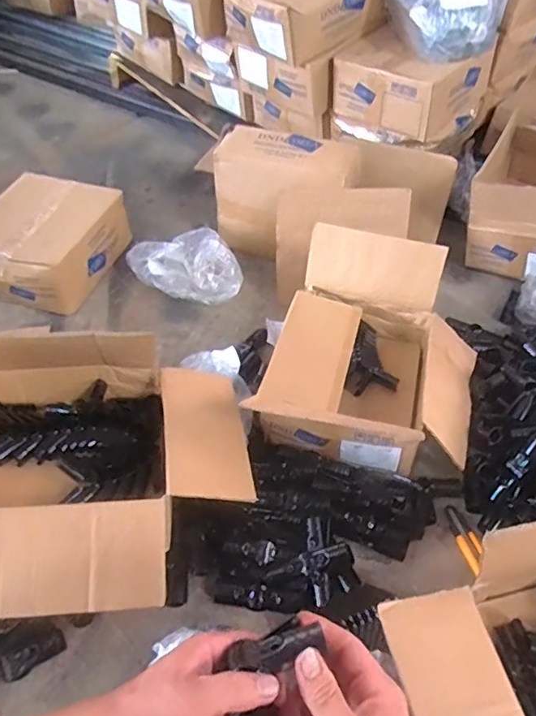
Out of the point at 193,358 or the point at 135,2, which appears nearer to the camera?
the point at 193,358

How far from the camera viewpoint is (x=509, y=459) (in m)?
0.90

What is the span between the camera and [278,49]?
52.63 inches

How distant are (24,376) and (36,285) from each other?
0.32 metres

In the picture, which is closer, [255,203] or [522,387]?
[522,387]

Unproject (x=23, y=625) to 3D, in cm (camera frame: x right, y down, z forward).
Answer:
(-34.8, 38.1, 79.0)

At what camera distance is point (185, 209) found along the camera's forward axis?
1.58m

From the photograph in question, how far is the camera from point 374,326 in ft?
3.86

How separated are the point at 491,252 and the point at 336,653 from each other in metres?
1.12

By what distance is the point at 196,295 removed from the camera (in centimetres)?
123.9

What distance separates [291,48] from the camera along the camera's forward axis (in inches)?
51.53

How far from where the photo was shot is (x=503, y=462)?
928mm

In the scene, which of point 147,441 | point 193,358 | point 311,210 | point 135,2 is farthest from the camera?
point 135,2

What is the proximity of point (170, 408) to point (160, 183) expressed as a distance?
1.00m

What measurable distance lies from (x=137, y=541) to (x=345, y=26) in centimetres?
130.0

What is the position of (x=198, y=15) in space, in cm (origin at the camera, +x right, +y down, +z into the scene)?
(-18.6, -91.1, 146.0)

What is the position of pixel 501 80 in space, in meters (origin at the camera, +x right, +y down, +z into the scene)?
(0.670, -0.794, 1.558)

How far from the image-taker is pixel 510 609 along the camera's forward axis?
766 millimetres

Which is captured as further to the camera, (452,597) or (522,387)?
(522,387)

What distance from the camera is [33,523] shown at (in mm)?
710

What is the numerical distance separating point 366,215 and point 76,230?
65.6 centimetres

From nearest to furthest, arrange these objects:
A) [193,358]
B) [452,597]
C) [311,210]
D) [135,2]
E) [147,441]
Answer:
[452,597]
[147,441]
[193,358]
[311,210]
[135,2]

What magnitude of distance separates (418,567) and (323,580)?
15.9 cm
